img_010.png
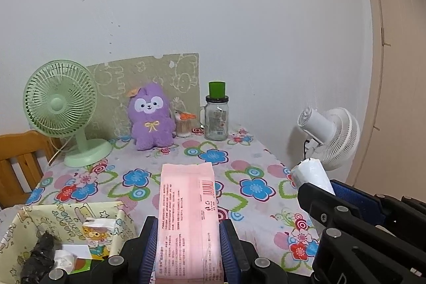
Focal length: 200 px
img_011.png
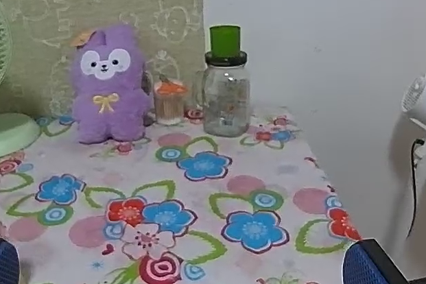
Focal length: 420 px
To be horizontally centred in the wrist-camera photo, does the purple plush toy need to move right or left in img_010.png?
right
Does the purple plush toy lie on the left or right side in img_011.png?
left
